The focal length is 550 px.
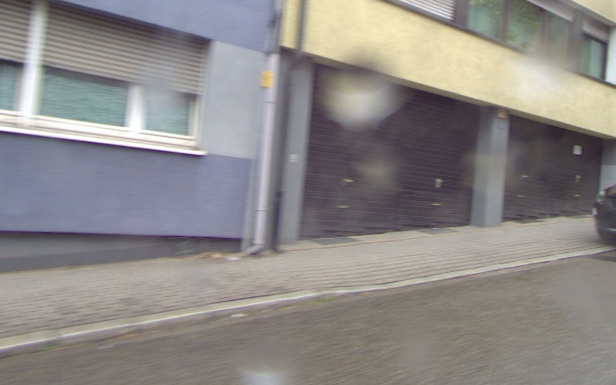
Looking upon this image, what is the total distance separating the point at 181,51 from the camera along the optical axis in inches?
270

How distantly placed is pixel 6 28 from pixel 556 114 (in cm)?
1069

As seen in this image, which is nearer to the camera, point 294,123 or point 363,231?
point 294,123

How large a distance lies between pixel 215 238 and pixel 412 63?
443 cm

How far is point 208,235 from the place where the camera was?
7248 millimetres

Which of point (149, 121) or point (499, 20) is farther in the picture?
point (499, 20)

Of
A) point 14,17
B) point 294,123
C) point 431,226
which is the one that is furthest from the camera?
point 431,226

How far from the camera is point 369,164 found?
947cm

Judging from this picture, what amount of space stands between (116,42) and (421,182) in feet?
20.4

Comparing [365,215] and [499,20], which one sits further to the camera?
[499,20]

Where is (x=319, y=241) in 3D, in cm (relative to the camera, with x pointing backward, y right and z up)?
(-842, 17, -71)

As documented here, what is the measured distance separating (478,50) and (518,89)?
4.64ft

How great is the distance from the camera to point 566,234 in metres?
10.5

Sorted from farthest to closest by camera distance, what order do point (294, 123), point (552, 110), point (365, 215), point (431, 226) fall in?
1. point (552, 110)
2. point (431, 226)
3. point (365, 215)
4. point (294, 123)

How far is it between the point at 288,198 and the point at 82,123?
10.2 feet

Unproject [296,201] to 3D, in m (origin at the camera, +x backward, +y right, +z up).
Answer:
(-8.15, -0.18, -0.12)

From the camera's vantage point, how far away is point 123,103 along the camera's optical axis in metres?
6.51

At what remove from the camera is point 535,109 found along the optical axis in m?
11.6

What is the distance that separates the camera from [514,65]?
11.0 m

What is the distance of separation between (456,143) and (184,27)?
623 cm

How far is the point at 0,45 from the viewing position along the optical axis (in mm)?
5539

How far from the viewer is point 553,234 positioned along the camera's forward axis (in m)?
10.4

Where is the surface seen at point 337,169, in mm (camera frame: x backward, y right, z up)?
(-9039, 465, 362)
